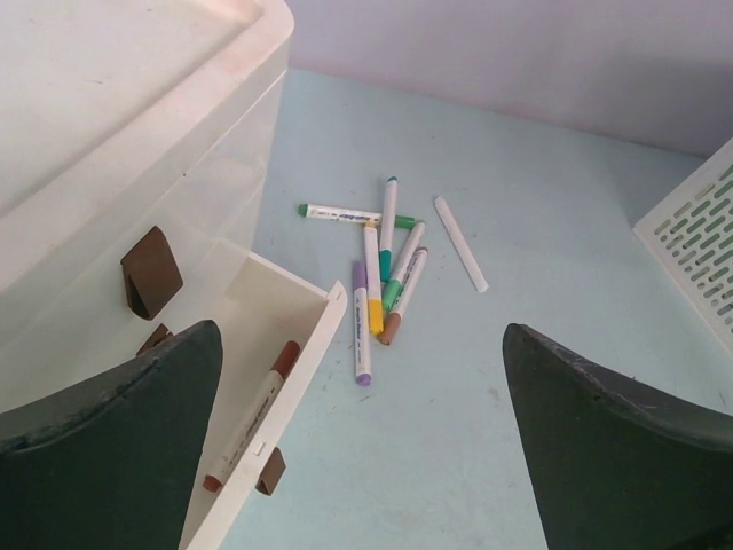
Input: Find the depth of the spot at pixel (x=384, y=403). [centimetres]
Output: 40.7 cm.
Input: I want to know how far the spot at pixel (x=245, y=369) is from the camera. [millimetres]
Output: 381 mm.
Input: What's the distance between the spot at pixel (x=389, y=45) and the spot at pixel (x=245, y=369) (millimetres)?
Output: 456 mm.
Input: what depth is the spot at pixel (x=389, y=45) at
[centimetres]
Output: 62.5 cm.
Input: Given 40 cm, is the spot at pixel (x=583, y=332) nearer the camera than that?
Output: No.
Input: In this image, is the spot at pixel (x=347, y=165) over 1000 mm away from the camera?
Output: No.
